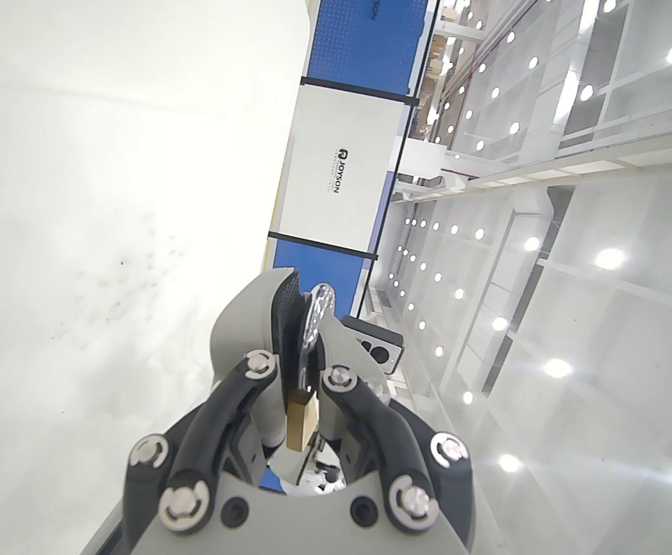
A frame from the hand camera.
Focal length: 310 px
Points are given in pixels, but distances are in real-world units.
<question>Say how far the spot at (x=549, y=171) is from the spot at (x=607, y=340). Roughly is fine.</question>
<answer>It's about 4.0 m.</answer>
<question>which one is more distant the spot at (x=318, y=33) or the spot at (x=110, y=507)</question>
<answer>The spot at (x=318, y=33), I'd say.</answer>
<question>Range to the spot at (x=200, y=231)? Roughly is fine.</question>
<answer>The spot at (x=200, y=231) sits about 0.3 m away.</answer>
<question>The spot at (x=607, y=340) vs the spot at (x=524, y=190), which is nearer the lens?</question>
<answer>The spot at (x=607, y=340).</answer>
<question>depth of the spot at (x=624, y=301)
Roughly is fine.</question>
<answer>6.0 m, roughly.</answer>
